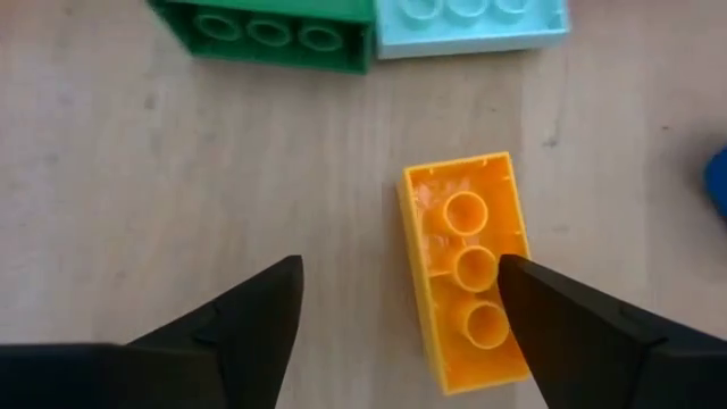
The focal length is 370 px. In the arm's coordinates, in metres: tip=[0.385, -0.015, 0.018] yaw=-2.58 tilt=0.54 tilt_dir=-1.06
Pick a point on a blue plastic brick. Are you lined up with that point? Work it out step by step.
Blue plastic brick: pixel (427, 27)
Going straight down, the gripper lands at: (395, 268)
Offset right in the picture ≈ 0.010 m
Offset up in the picture ≈ 0.079 m
Picture right, in the arm's axes = (cos(yaw), sin(yaw)) = (cos(-2.58), sin(-2.58)) = (-0.846, -0.533)
Picture up, in the arm's axes = (-sin(yaw), cos(yaw)) = (0.533, -0.846)
Move = offset right × picture right + offset up × picture up = 0.010 × (-0.846, -0.533) + 0.079 × (0.533, -0.846) = (0.034, -0.072) m
New position = tip + move = (0.385, -0.015) + (0.034, -0.072) = (0.419, -0.087) m
Distance to move = √(0.034² + (-0.072)²) = 0.080 m
Lined up (within 0.02 m)? 0.080 ≥ 0.02, so no
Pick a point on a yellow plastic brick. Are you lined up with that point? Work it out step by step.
Yellow plastic brick: pixel (458, 193)
Going straight down, the gripper lands at: (395, 268)
Offset right in the picture ≈ 0.017 m
Offset up in the picture ≈ 0.021 m
Picture right, in the arm's axes = (cos(yaw), sin(yaw)) = (cos(-2.58), sin(-2.58)) = (-0.846, -0.533)
Picture up, in the arm's axes = (-sin(yaw), cos(yaw)) = (0.533, -0.846)
Move = offset right × picture right + offset up × picture up = 0.017 × (-0.846, -0.533) + 0.021 × (0.533, -0.846) = (-0.003, -0.027) m
New position = tip + move = (0.385, -0.015) + (-0.003, -0.027) = (0.382, -0.042) m
Distance to move = √((-0.003)² + (-0.027)²) = 0.027 m
Lined up (within 0.02 m)? 0.027 ≥ 0.02, so no
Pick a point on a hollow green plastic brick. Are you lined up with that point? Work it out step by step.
Hollow green plastic brick: pixel (297, 33)
Going straight down, the gripper lands at: (395, 268)
Offset right in the picture ≈ -0.033 m
Offset up in the picture ≈ 0.074 m
Picture right, in the arm's axes = (cos(yaw), sin(yaw)) = (cos(-2.58), sin(-2.58)) = (-0.846, -0.533)
Picture up, in the arm's axes = (-sin(yaw), cos(yaw)) = (0.533, -0.846)
Move = offset right × picture right + offset up × picture up = -0.033 × (-0.846, -0.533) + 0.074 × (0.533, -0.846) = (0.067, -0.045) m
New position = tip + move = (0.385, -0.015) + (0.067, -0.045) = (0.452, -0.060) m
Distance to move = √(0.067² + (-0.045)²) = 0.081 m
Lined up (within 0.02 m)? 0.081 ≥ 0.02, so no
